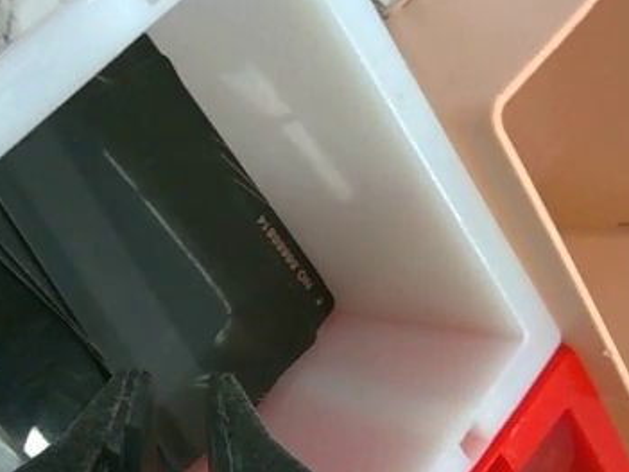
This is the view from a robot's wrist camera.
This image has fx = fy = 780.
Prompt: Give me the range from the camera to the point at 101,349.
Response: around 174 millimeters

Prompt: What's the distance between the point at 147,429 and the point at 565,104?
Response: around 147 millimeters

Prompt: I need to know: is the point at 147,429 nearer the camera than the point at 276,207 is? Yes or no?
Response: yes

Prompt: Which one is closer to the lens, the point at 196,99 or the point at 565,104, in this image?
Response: the point at 196,99

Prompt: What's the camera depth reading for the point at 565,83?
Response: around 214 millimeters

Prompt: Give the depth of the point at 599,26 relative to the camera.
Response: around 198 millimeters

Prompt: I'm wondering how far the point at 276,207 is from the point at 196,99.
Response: around 34 millimeters

